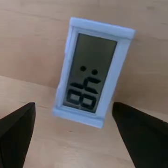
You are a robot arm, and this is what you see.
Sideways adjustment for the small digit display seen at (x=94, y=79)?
0.8 cm right
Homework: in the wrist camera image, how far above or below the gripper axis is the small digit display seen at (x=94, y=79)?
2.6 cm up
